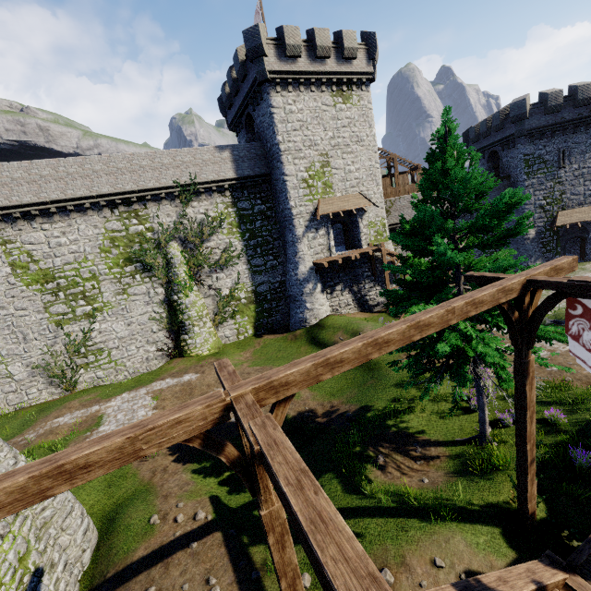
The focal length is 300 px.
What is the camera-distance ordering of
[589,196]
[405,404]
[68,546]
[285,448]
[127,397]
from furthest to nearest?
[589,196] > [127,397] > [405,404] > [68,546] > [285,448]

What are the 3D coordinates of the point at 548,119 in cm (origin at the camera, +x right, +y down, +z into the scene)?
(2446, -1698, 2852)

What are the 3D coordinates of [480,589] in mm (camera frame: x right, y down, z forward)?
(2856, 4537, 4559)

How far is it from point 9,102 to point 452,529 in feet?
404

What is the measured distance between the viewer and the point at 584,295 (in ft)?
17.0

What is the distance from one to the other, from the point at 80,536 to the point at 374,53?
113ft

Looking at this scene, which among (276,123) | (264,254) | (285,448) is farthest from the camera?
(264,254)

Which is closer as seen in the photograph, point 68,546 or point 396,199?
point 68,546

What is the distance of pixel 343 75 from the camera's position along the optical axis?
79.2 ft

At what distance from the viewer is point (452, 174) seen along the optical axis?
26.4ft

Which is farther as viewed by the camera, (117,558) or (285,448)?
(117,558)

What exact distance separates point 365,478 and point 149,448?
8548 mm

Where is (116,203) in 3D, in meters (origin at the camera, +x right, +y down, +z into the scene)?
(-13.11, -6.74, 21.69)

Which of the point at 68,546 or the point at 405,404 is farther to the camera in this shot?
the point at 405,404

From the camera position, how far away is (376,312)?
27844 mm

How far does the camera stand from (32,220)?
65.2 feet

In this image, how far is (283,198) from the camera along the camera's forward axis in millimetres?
24594

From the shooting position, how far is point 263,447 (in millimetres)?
2684

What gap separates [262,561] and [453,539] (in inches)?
203

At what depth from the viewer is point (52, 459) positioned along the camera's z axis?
3.13m

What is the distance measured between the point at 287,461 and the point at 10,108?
12058 cm

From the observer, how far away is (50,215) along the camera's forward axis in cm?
2020

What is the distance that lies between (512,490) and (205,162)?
2555cm
